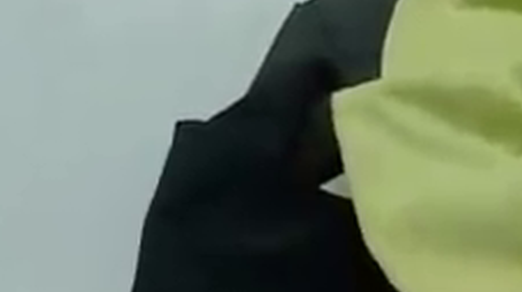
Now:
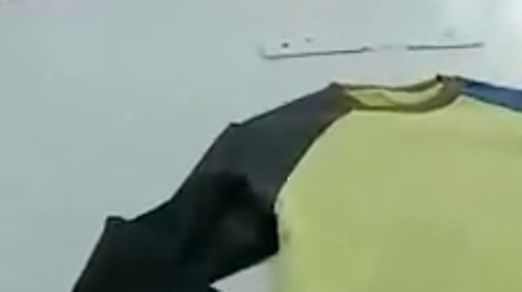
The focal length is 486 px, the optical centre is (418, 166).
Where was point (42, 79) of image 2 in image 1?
out of view
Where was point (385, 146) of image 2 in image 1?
[463, 24]
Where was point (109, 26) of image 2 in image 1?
out of view
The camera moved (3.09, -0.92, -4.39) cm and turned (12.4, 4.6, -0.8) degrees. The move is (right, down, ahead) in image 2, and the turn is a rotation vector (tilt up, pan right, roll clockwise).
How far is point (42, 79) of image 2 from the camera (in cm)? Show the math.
Match in image 1: out of view, so can't triangulate
Depth by eye ~ 42.8 cm
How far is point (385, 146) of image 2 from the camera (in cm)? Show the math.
Match in image 1: (463, 24)
Lens distortion: too large to triangulate
Depth by eye ~ 37.8 cm
